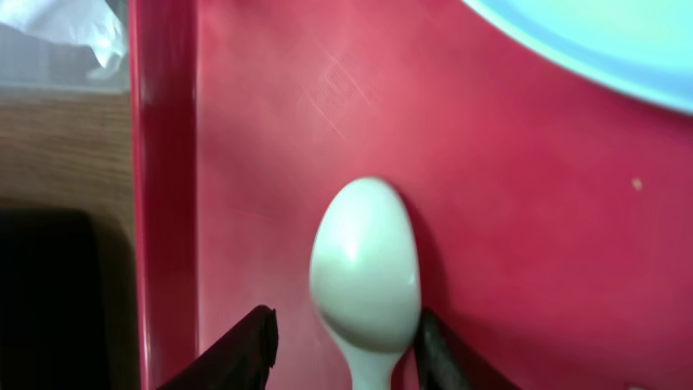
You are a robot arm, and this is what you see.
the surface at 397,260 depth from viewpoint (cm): 8.7
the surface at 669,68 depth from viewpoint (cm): 6.4
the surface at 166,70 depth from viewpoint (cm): 12.2
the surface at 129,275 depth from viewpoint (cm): 16.3
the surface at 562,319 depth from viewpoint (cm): 8.2
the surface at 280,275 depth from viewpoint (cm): 11.9
